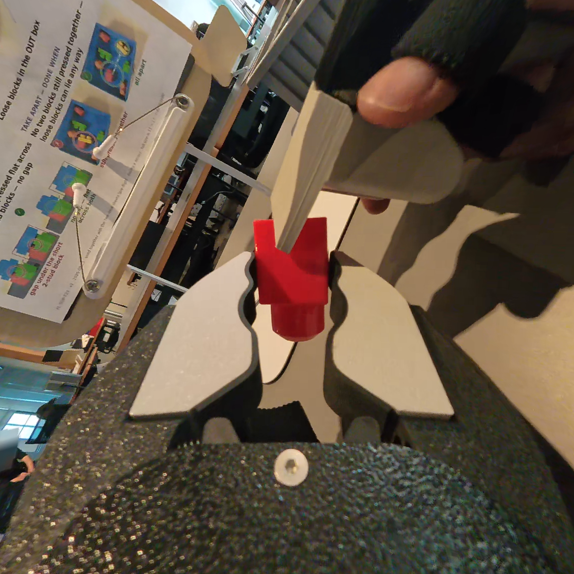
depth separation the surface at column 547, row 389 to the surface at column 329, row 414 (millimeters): 80
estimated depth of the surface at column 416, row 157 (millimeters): 93
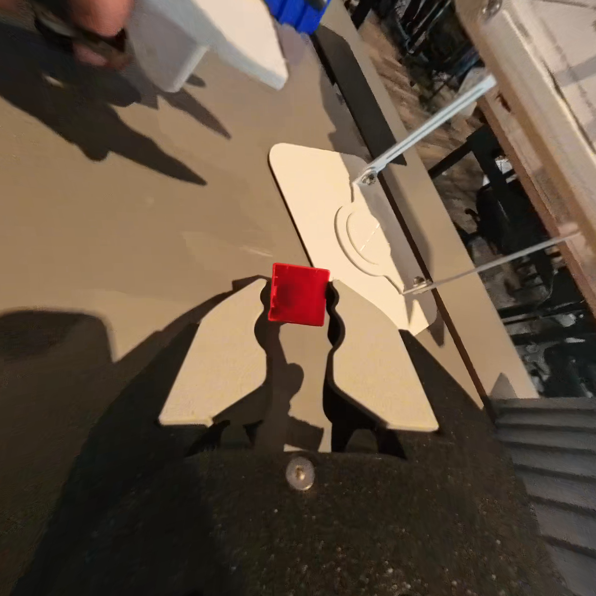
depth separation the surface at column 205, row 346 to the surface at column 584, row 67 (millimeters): 79
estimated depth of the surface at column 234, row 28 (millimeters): 91
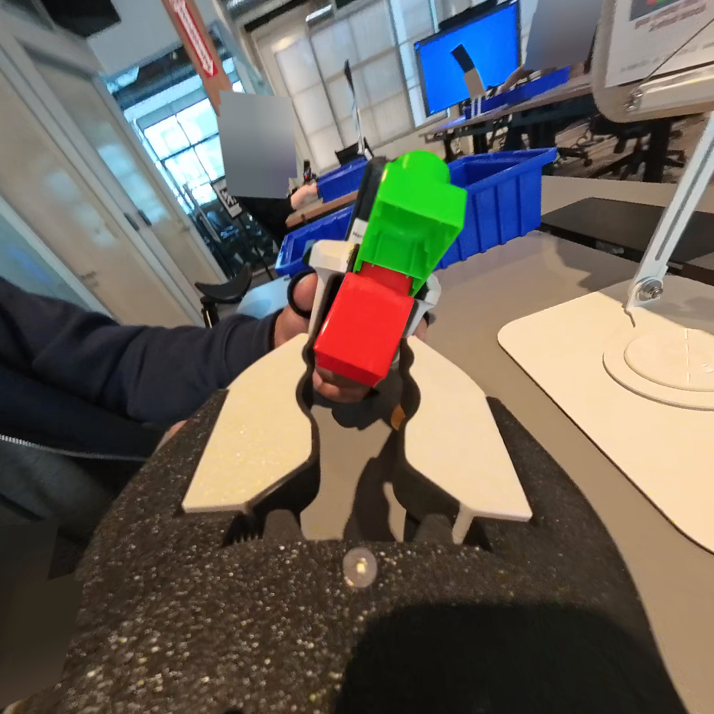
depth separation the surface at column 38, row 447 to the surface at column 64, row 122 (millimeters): 2072
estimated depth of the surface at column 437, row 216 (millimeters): 106
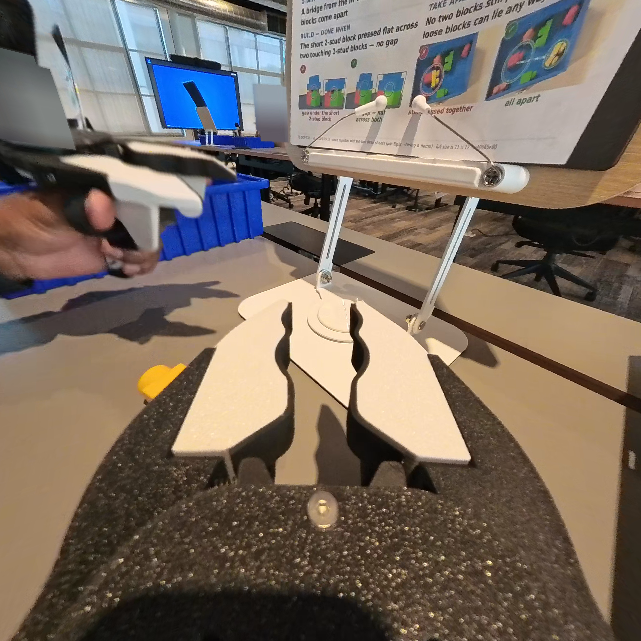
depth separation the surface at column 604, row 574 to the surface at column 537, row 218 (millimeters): 1246
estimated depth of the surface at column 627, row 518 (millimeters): 154
